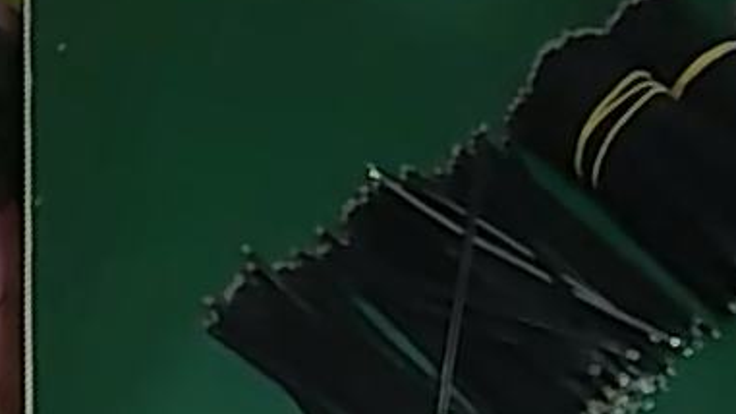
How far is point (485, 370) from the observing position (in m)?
0.326

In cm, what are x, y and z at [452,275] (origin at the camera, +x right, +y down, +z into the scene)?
(2.4, 1.9, 34.4)

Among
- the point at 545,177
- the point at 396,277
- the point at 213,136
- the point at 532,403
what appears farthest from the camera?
the point at 213,136

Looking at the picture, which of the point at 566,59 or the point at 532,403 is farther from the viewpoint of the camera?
the point at 566,59

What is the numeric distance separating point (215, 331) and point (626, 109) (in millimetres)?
140

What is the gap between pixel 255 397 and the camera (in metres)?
0.332

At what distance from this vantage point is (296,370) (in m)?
0.336

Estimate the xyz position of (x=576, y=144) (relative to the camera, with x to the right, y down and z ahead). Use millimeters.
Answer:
(64, -19, 379)

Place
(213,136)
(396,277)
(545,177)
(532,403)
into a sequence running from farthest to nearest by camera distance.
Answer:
(213,136), (545,177), (396,277), (532,403)

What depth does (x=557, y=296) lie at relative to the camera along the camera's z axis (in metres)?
0.340

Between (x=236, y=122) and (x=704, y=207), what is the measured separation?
441mm

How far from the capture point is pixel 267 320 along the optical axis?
346 mm

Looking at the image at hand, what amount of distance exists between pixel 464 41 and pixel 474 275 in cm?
33.2

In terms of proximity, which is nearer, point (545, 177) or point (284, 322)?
point (284, 322)

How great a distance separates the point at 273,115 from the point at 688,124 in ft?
1.344

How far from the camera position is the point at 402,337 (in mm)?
342

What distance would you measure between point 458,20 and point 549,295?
32.6 cm

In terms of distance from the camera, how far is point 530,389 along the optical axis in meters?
0.322

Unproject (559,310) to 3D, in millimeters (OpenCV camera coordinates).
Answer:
(52, 28, 334)

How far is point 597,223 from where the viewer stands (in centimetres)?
37.5

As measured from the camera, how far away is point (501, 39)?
0.650m

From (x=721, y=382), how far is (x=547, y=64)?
4.58 inches

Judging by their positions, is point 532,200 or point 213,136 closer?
point 532,200
